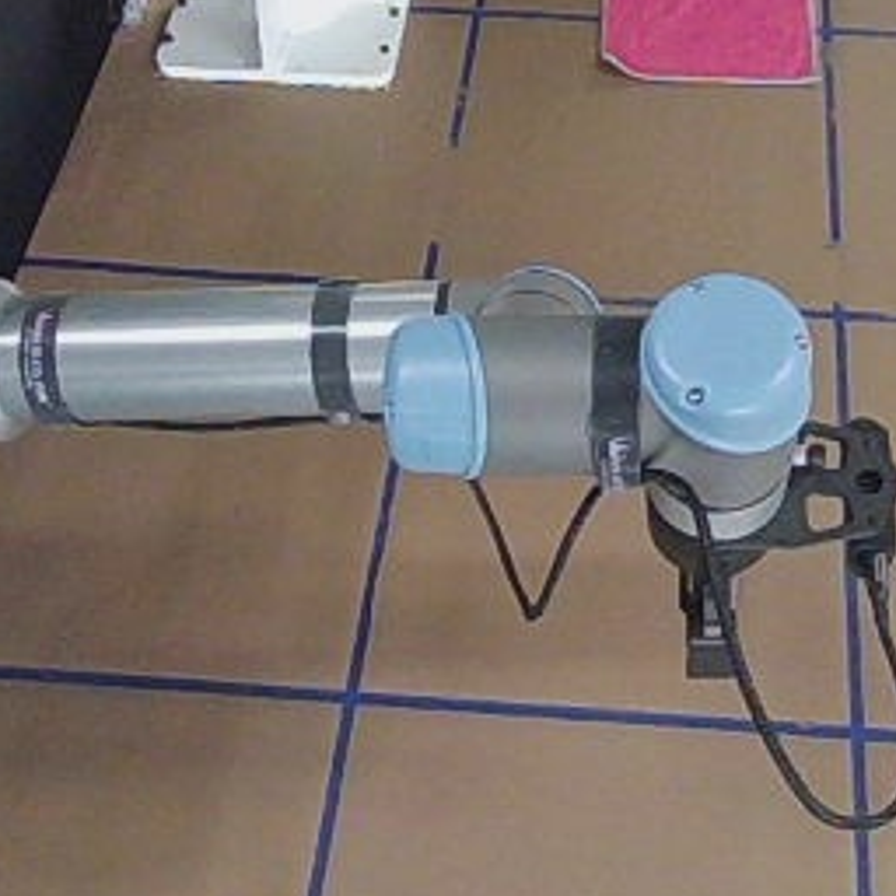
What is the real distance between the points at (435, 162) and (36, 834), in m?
0.717
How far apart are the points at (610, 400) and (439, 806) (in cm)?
53.1
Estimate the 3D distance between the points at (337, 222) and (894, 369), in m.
0.564
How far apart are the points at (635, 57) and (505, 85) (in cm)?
14.7
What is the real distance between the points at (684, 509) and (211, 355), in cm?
27.4
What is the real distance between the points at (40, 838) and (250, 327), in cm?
50.4
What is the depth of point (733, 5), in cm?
148.0
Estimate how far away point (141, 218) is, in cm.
130.1
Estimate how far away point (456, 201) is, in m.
1.316
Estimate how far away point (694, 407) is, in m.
0.554
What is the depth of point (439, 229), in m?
1.298
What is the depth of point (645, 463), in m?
0.586
